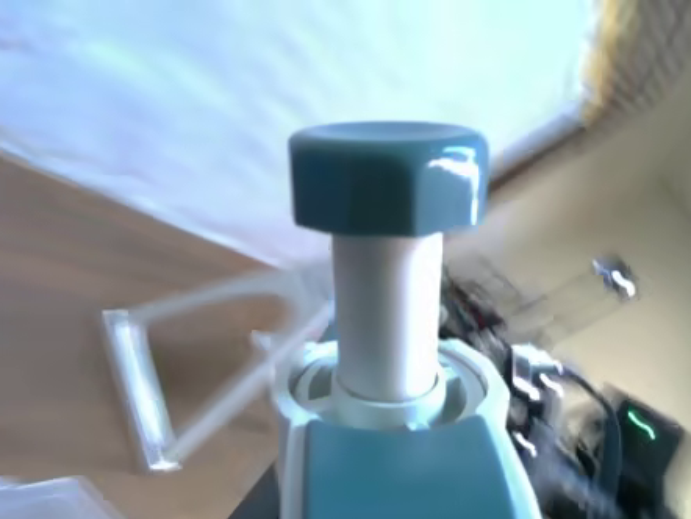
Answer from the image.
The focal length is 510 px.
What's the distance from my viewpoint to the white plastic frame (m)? I'd estimate 0.509 metres.
